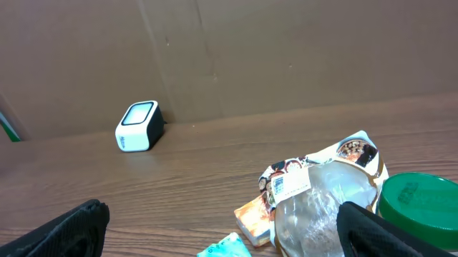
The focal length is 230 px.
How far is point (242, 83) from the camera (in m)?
0.602
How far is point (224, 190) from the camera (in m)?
0.380
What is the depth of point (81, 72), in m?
0.683
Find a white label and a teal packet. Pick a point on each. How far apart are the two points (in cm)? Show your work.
White label: at (290, 183), depth ≈ 26.6 cm
Teal packet: at (236, 245), depth ≈ 25.2 cm
Gap in the image plane ≈ 9.0 cm
Depth gap = 26.6 - 25.2 = 1.4 cm
Total distance = sqrt(gap in the image plane^2 + depth gap^2) = sqrt(9.0^2 + 1.4^2) = 9.1 cm
